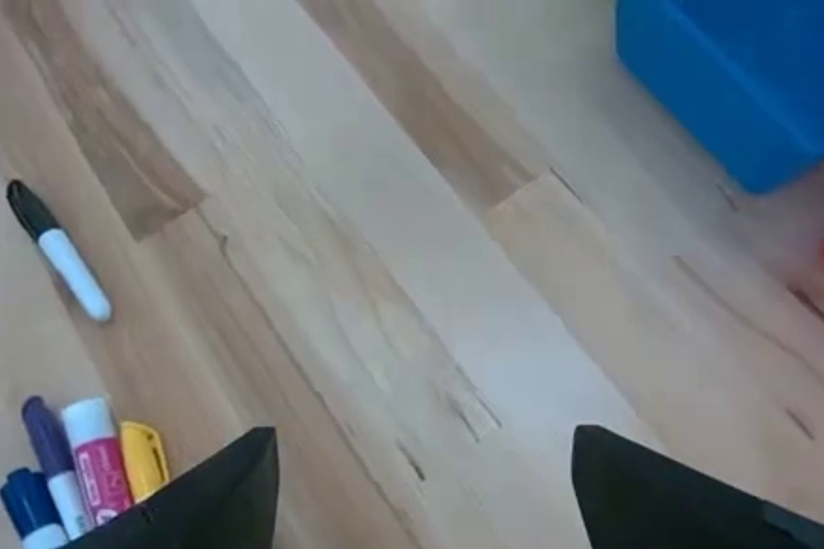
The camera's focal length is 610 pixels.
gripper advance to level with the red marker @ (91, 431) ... 12.1cm
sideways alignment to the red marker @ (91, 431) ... 12.2cm to the left
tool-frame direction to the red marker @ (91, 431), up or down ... down
